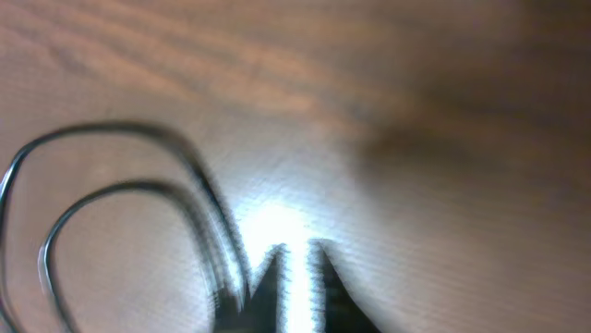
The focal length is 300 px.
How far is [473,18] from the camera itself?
0.124m

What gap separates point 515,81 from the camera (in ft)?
0.401

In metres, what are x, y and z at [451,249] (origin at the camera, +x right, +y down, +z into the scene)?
(0.072, 0.038, 0.136)

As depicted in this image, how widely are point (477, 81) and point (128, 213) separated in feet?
0.641

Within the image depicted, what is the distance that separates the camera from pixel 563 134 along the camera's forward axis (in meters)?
0.120

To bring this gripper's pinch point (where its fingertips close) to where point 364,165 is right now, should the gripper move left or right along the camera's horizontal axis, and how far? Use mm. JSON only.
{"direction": "right", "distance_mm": 34}

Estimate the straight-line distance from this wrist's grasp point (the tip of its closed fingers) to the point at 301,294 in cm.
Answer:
7.0

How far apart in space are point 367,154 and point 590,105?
0.287 feet

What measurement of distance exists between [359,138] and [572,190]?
0.289ft

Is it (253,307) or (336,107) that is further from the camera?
(336,107)

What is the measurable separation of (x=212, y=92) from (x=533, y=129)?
14.7 cm

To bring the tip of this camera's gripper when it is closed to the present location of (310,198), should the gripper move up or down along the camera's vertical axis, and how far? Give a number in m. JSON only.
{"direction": "up", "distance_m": 0.018}

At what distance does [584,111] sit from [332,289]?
5.05 inches

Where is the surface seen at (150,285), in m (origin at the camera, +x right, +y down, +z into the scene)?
(-0.087, 0.073, 0.181)

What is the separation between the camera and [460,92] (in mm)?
128

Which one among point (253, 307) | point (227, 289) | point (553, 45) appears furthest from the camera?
point (227, 289)

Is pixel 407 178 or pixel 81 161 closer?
pixel 407 178

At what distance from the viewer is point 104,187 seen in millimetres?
181

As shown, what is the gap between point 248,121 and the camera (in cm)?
15.4

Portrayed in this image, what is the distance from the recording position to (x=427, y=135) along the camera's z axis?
0.133 metres

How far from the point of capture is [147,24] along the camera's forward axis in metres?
0.162

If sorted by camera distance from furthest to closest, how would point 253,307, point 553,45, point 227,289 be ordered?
point 227,289, point 553,45, point 253,307

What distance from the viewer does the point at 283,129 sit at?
150mm

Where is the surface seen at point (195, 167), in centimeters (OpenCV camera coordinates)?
(-5.3, 0.1, 16.4)

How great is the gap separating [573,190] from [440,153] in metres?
0.053

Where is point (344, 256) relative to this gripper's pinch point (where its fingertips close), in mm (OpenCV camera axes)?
(26, 10, 54)

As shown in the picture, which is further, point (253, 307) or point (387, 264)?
point (387, 264)
